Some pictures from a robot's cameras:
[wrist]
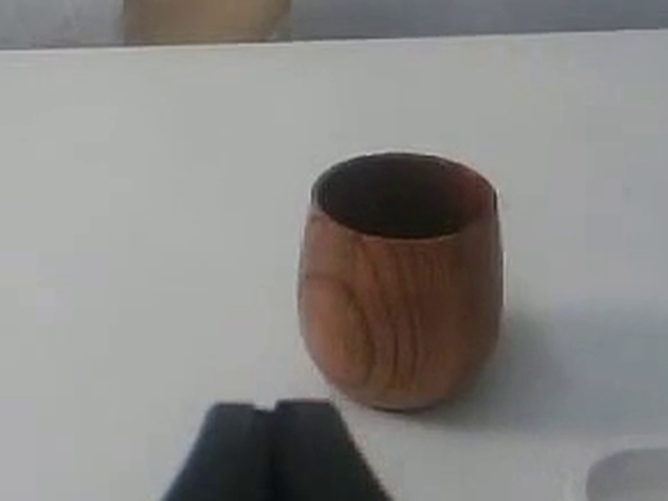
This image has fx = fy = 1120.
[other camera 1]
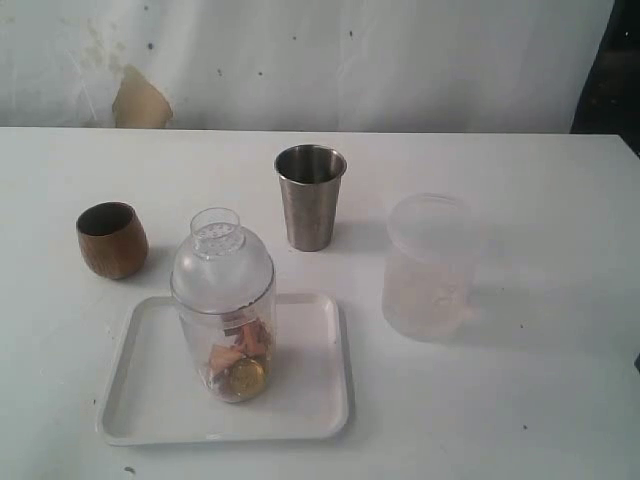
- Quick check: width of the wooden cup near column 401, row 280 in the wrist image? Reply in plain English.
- Maybe 7.0 centimeters.
